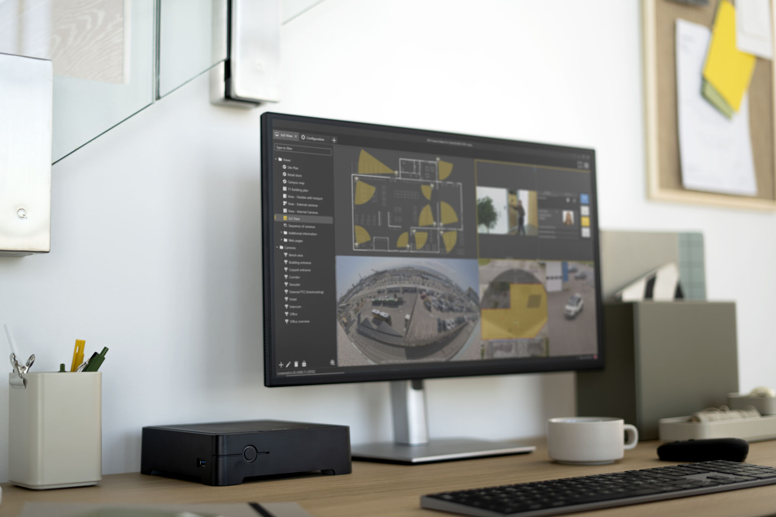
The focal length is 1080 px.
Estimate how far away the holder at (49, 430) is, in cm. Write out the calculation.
Edges: (52, 371), (52, 488)
Actual size ≈ 13.3 cm
Size in pixels = 488 - 371 = 117 px
Depth = focal length * actual size / size in pixels = 1080 * 13.3 / 117 = 122.8 cm
